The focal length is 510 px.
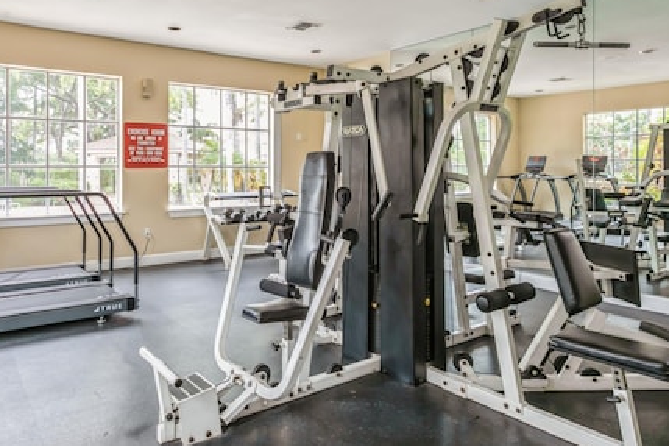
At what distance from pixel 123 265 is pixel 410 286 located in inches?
165

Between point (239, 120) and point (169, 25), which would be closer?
point (169, 25)

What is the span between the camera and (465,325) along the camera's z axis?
3.73 metres

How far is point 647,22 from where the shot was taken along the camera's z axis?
474 centimetres

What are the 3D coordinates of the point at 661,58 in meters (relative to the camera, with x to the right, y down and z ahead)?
(3.09, -1.59, 5.08)

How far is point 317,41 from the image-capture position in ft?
19.6

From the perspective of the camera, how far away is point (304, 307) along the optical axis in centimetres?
280

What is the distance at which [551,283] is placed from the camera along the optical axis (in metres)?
5.31

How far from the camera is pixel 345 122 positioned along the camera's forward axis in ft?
10.5

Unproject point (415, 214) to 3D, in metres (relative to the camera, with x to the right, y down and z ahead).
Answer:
(0.40, -0.05, 2.65)

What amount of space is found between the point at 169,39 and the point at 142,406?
4.48 meters

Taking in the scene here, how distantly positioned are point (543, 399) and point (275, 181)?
16.7 ft

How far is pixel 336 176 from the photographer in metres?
3.06

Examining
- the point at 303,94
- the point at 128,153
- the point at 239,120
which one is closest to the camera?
the point at 303,94

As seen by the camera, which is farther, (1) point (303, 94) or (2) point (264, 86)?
(2) point (264, 86)

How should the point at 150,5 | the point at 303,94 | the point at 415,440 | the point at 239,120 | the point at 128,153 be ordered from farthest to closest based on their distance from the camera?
1. the point at 239,120
2. the point at 128,153
3. the point at 150,5
4. the point at 303,94
5. the point at 415,440

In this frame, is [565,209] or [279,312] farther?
[565,209]

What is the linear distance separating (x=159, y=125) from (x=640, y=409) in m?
5.35

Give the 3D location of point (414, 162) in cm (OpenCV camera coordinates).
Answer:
(44, -35, 294)

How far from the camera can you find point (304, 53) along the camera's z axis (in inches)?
262

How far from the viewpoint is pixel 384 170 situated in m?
2.74

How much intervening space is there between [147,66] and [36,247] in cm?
247

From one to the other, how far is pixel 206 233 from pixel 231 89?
1994 mm
